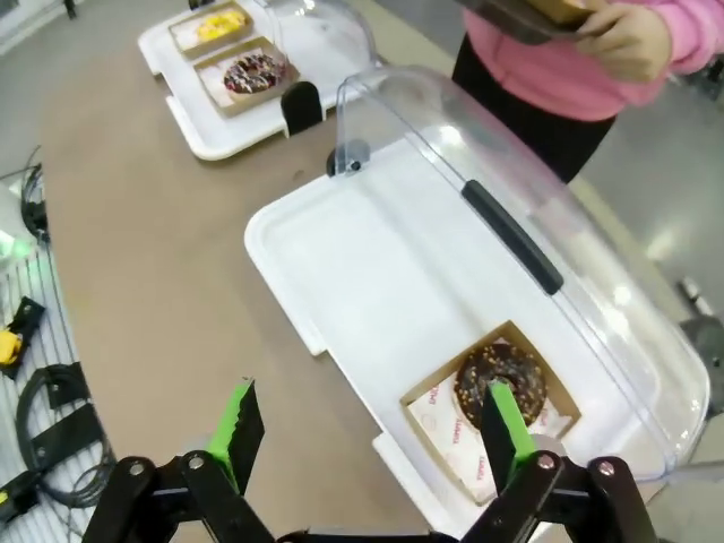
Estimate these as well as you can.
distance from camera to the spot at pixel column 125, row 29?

I'd say 210.4 centimetres.

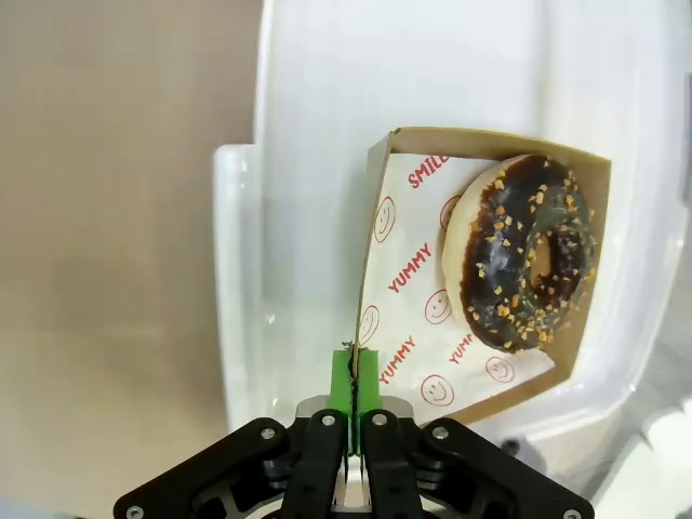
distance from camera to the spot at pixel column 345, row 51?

I'd say 15.7 centimetres.

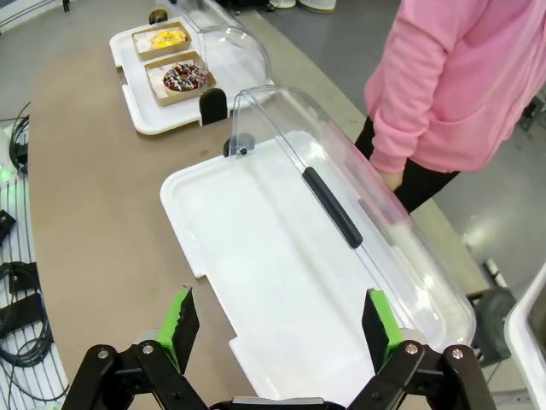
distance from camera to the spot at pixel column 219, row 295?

I'd say 41.6 centimetres.

